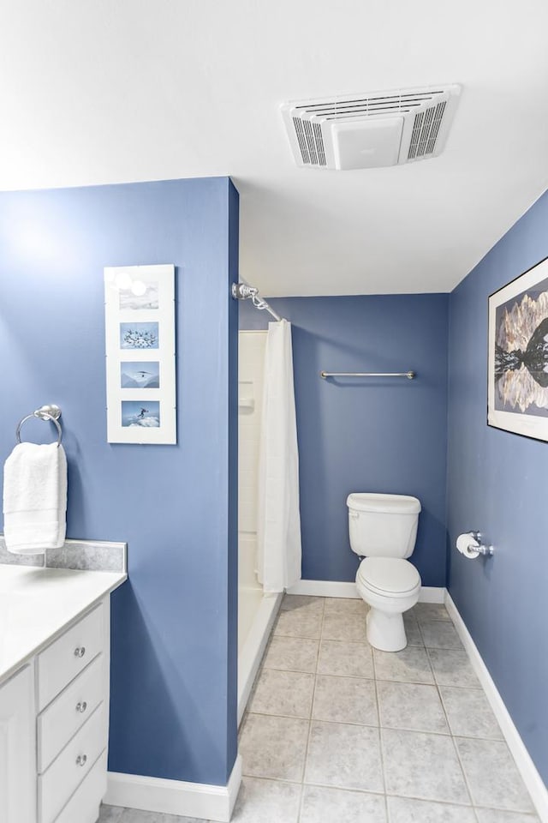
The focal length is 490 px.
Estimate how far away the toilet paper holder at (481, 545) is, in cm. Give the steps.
Edge pixels: (478, 531), (478, 557)
True span ≈ 12.6 cm
Apparent span = 557 - 531 = 26 px
Depth = focal length · true span / apparent span = 490 · 12.6 / 26 = 237.5 cm
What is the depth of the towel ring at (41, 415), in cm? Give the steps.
Edge pixels: (16, 428), (61, 428)
True span ≈ 16.6 cm
Apparent span = 61 - 16 = 45 px
Depth = focal length · true span / apparent span = 490 · 16.6 / 45 = 180.8 cm
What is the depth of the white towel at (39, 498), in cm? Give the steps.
Edge pixels: (34, 443), (34, 554)
True span ≈ 38.8 cm
Apparent span = 554 - 443 = 111 px
Depth = focal length · true span / apparent span = 490 · 38.8 / 111 = 171.3 cm
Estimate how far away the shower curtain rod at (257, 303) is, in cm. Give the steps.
Edge pixels: (231, 290), (283, 320)
True span ≈ 21.8 cm
Apparent span = √((283 - 231)² + (320 - 290)²) = 60 px
Depth = focal length · true span / apparent span = 490 · 21.8 / 60 = 178.0 cm
